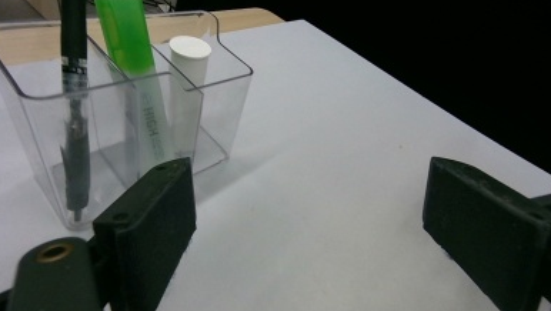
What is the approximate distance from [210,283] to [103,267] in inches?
5.53

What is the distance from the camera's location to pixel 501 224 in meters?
0.067

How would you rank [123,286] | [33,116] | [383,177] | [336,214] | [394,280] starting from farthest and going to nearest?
[383,177] > [336,214] > [394,280] > [33,116] > [123,286]

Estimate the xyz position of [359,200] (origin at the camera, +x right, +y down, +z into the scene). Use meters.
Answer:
(0.075, 0.040, 0.277)

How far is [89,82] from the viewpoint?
176 mm

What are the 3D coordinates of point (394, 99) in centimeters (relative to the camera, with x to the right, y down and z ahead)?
(16.9, -8.0, 43.2)

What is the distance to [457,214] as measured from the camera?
0.079m

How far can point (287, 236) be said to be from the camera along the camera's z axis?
9.09 inches

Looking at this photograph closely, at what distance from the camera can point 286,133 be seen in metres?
0.316

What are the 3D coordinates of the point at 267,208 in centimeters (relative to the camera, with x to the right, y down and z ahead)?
(-0.6, 4.2, 24.3)

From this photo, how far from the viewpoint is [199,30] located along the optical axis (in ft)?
0.738

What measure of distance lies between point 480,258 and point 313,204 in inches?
7.38

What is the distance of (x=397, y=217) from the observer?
274mm

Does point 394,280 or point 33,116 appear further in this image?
point 394,280

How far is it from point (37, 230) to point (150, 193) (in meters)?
0.161

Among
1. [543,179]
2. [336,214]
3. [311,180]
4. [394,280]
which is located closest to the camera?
[394,280]

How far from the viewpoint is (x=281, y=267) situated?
0.212 meters

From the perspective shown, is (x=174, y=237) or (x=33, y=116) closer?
(x=174, y=237)

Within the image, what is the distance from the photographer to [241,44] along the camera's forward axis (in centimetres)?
42.2

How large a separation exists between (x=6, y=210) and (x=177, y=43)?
0.476 feet

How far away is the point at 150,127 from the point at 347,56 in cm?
39.6

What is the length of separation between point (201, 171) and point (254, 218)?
0.058 meters

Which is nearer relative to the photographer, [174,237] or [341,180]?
[174,237]
